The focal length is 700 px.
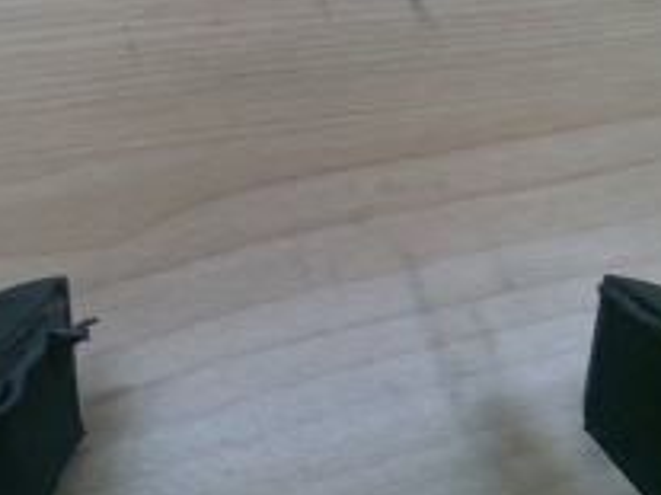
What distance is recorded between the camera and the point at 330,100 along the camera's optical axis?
139 mm

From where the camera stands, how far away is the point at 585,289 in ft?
0.42

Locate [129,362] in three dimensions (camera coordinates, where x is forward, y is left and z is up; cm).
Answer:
(10.8, 3.2, -1.8)

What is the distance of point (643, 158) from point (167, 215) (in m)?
0.09

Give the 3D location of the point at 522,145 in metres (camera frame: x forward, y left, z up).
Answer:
(0.141, -0.037, 0.020)

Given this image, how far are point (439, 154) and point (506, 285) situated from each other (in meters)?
0.03

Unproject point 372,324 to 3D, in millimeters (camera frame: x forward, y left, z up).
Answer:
(118, -7, -13)

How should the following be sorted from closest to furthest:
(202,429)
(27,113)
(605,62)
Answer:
(202,429)
(27,113)
(605,62)

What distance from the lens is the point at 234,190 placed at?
0.13 metres

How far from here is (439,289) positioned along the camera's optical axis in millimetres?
123

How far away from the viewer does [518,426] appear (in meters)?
0.11

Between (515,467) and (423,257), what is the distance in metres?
0.04

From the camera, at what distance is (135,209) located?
121 millimetres

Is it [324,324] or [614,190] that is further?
[614,190]

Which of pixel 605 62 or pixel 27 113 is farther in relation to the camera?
pixel 605 62

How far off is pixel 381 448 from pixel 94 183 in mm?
68

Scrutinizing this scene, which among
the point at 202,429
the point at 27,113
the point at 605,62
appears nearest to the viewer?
the point at 202,429

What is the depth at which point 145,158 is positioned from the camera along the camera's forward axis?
126 millimetres

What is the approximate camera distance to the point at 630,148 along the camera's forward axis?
0.14 meters

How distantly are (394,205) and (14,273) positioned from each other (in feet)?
0.22

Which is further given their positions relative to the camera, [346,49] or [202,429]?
[346,49]

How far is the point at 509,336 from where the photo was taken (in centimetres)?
12.1
